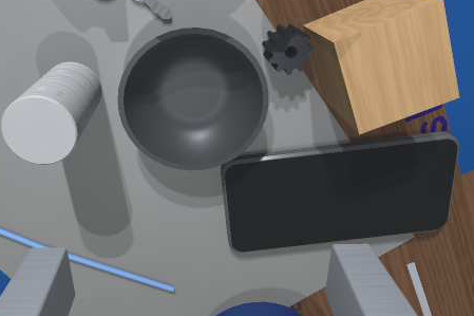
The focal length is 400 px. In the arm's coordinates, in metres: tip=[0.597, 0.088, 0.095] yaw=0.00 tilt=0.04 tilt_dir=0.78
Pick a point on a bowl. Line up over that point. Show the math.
Bowl: at (193, 98)
Where the gripper would land: (189, 95)
Offset right in the image ≈ 0.002 m
Offset up in the image ≈ -0.002 m
Image right, in the arm's axes = (cos(yaw), sin(yaw)) = (cos(0.00), sin(0.00)) = (1.000, 0.000)
Image up, in the arm's axes = (-sin(yaw), cos(yaw)) = (0.000, 1.000)
Move = offset right × image right + offset up × image up = 0.002 × (1.000, 0.000) + (-0.002) × (0.000, 1.000) = (0.002, -0.002) m
Goal = tip + move = (0.597, 0.088) + (0.002, -0.002) = (0.599, 0.086) m
Distance to move = √(0.002² + (-0.002)²) = 0.003 m
Lined up to begin with (within 0.02 m)? 0.003 < 0.02, so yes
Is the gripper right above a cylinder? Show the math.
Cylinder: at (52, 114)
Where the gripper would land: (189, 95)
Offset right in the image ≈ -0.060 m
Offset up in the image ≈ 0.012 m (measured in the arm's xy plane; from this camera angle, the point appears below the landing spot)
Image right, in the arm's axes = (cos(yaw), sin(yaw)) = (cos(0.00), sin(0.00)) = (1.000, 0.000)
Image up, in the arm's axes = (-sin(yaw), cos(yaw)) = (0.000, 1.000)
Move = offset right × image right + offset up × image up = -0.060 × (1.000, 0.000) + 0.012 × (0.000, 1.000) = (-0.060, 0.012) m
Goal = tip + move = (0.597, 0.088) + (-0.060, 0.012) = (0.537, 0.100) m
Distance to move = √((-0.060)² + 0.012²) = 0.061 m
Lined up (within 0.02 m)? 0.061 ≥ 0.02, so no
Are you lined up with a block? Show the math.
Block: at (384, 58)
Where the gripper would land: (189, 95)
Offset right in the image ≈ 0.087 m
Offset up in the image ≈ 0.030 m
Image right, in the arm's axes = (cos(yaw), sin(yaw)) = (cos(0.00), sin(0.00)) = (1.000, 0.000)
Image up, in the arm's axes = (-sin(yaw), cos(yaw)) = (0.000, 1.000)
Move = offset right × image right + offset up × image up = 0.087 × (1.000, 0.000) + 0.030 × (0.000, 1.000) = (0.087, 0.030) m
Goal = tip + move = (0.597, 0.088) + (0.087, 0.030) = (0.684, 0.118) m
Distance to move = √(0.087² + 0.030²) = 0.092 m
Lined up (within 0.02 m)? 0.092 ≥ 0.02, so no
